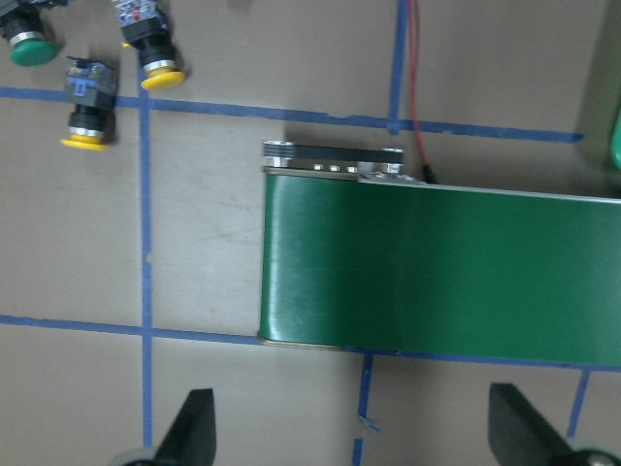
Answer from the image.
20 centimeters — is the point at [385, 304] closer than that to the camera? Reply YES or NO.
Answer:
NO
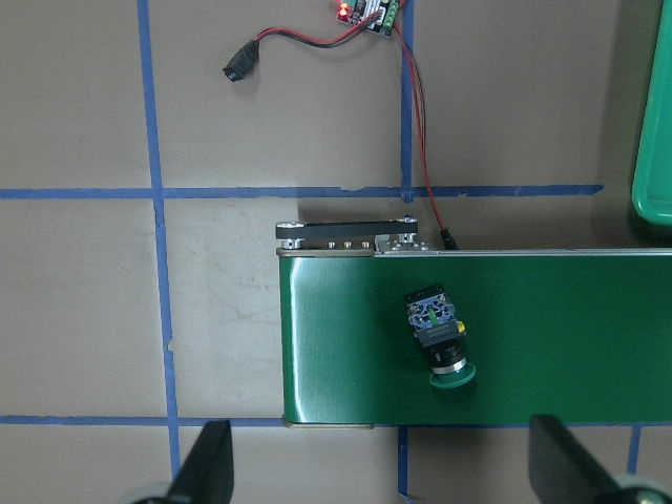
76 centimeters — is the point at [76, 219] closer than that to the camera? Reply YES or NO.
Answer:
YES
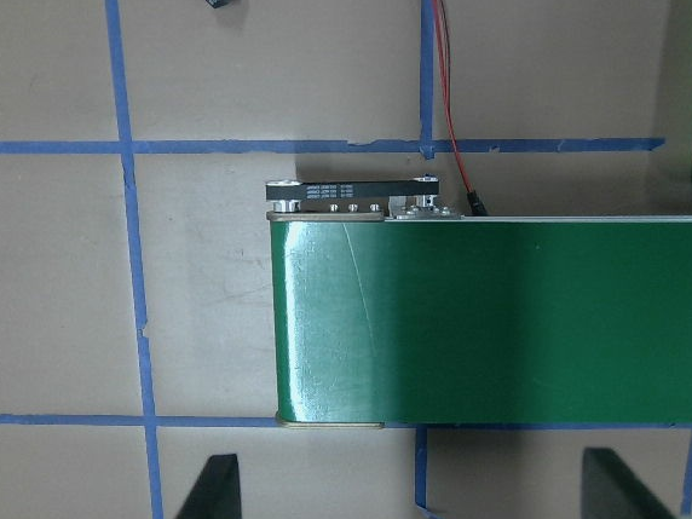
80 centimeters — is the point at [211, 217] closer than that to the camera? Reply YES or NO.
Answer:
YES
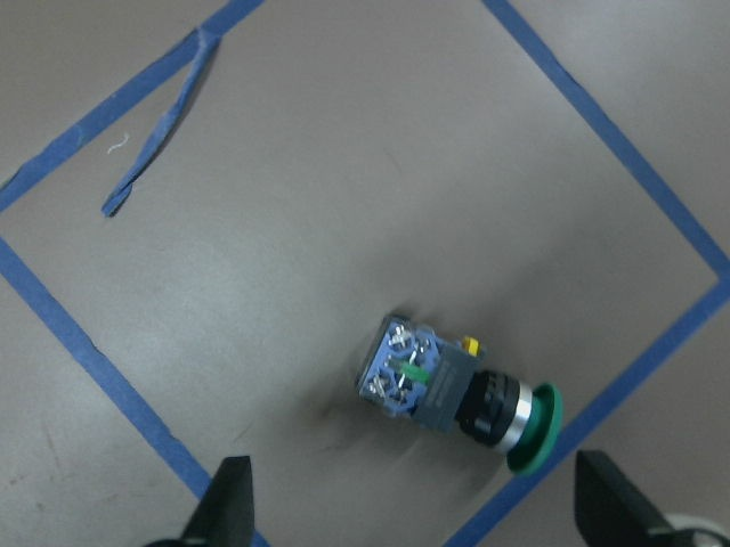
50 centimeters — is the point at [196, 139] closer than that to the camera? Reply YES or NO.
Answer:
YES
